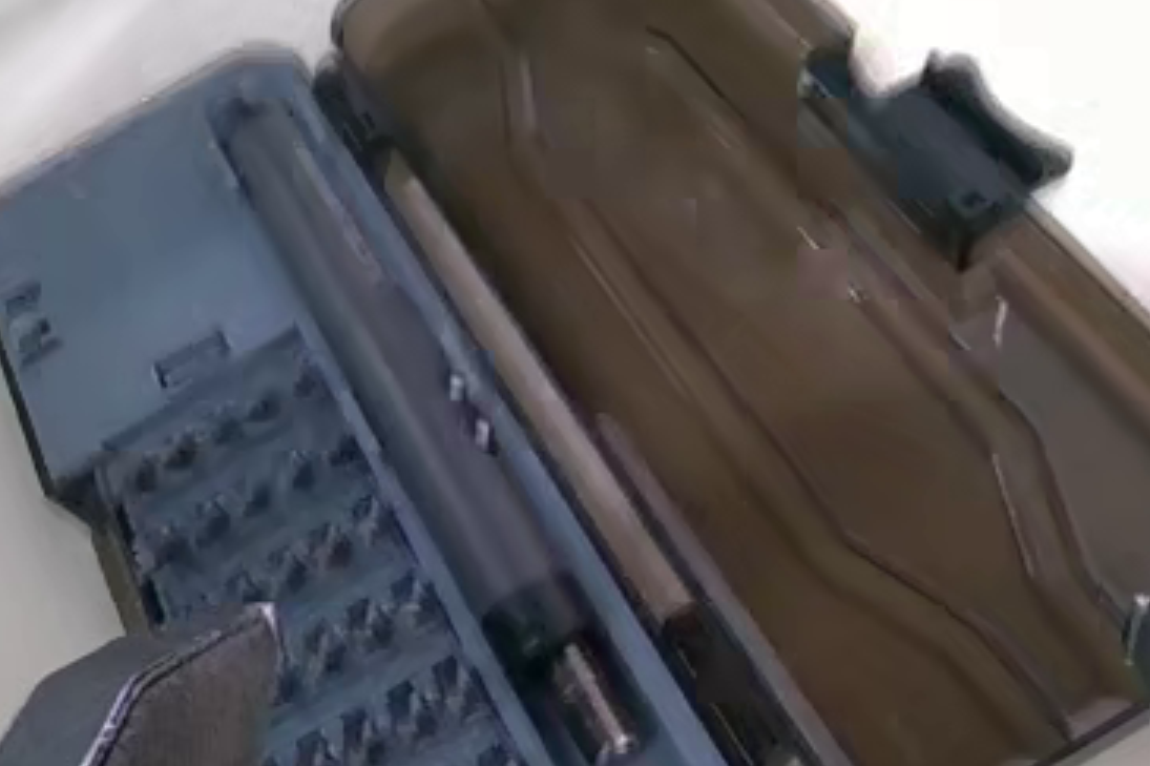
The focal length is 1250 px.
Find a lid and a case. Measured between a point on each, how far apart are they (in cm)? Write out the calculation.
Lid: pixel (918, 449), depth ≈ 20.3 cm
Case: pixel (653, 408), depth ≈ 21.8 cm
Difference across the image ≈ 4.3 cm
Depth difference = 21.8 − 20.3 = 1.5 cm
Total distance = √(difference across the image² + depth difference²) = √(4.3² + 1.5²) = 4.6 cm
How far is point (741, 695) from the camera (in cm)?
18.4
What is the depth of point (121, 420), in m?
0.24
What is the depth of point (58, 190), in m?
0.27
